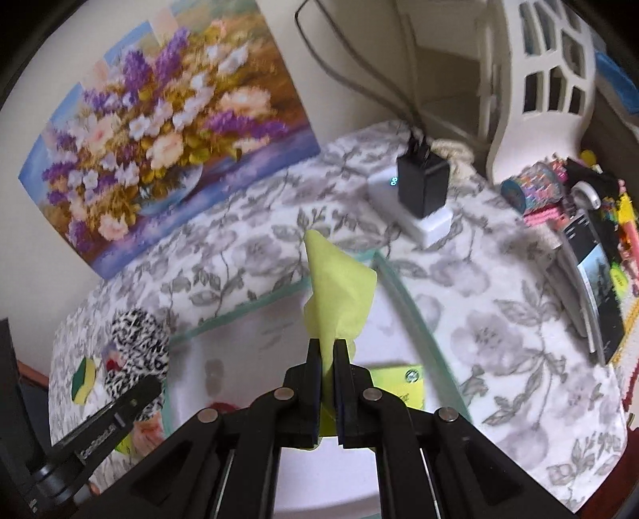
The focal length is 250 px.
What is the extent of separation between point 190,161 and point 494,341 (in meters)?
0.496

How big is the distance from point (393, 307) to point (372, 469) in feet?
0.509

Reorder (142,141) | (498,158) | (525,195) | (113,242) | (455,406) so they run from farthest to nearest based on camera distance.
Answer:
(113,242), (142,141), (498,158), (525,195), (455,406)

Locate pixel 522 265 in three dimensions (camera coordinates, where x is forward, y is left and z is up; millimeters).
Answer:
(212, -226, 18)

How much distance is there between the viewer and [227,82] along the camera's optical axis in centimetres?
26.5

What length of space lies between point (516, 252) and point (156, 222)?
59.1 cm

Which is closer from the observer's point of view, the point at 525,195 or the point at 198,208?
the point at 525,195

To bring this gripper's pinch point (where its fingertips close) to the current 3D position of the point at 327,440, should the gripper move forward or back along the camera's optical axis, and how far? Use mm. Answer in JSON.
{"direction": "forward", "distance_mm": 57}

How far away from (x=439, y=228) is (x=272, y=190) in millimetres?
270

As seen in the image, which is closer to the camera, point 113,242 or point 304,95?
point 304,95

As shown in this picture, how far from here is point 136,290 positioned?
37.1cm

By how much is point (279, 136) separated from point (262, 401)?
1.343 feet

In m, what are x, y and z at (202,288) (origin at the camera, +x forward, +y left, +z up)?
(0.318, 0.172, -0.011)

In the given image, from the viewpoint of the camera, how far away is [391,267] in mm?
221

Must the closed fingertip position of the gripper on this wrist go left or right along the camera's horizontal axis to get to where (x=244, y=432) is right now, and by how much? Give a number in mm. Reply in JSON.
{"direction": "left", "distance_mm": 24}

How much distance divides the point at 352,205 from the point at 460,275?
164 millimetres

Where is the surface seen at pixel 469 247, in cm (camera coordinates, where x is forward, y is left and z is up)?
(24.3, -16.6, 3.9)

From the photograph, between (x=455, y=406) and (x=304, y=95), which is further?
(x=304, y=95)

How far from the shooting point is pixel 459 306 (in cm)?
21.6

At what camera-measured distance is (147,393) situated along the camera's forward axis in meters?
0.141

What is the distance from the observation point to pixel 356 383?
0.285ft

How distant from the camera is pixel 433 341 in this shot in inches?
7.10

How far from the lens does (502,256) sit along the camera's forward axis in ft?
0.739

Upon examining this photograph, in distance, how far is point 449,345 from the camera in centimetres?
20.1

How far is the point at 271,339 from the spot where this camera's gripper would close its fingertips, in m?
0.135

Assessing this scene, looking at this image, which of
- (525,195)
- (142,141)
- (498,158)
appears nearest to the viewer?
(525,195)

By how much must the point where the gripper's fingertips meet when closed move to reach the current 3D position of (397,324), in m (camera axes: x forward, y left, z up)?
(0.094, -0.069, -0.005)
